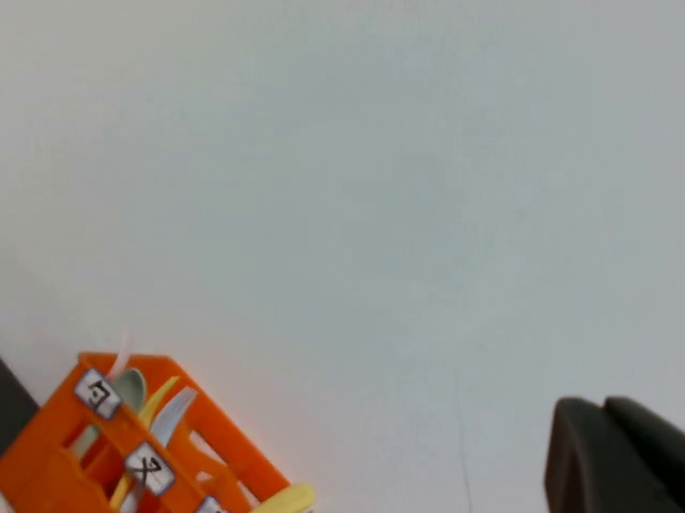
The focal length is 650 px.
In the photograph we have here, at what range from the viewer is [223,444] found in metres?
0.600

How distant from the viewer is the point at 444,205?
1.986 feet

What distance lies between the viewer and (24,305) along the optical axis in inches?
26.76

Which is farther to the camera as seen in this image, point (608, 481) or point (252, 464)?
point (252, 464)

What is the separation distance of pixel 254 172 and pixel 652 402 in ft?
1.381

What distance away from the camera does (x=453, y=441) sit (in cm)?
59.3

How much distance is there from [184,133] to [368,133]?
19.1cm

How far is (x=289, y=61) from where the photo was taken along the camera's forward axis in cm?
64.3

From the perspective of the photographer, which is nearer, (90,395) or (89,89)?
(90,395)

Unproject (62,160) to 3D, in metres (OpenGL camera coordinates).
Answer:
(-0.294, 0.116, -0.693)

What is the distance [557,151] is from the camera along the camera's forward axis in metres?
0.587

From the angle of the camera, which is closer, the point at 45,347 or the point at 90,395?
the point at 90,395

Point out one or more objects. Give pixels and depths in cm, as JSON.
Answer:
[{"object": "holder", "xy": [107, 460], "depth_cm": 49.1}]

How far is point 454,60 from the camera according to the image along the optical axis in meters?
0.608

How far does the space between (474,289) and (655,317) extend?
0.155 m

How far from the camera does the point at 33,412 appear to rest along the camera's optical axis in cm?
58.6

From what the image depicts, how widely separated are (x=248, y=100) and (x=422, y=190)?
0.649 feet

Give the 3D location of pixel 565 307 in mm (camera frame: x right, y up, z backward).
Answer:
(200, -33, -581)
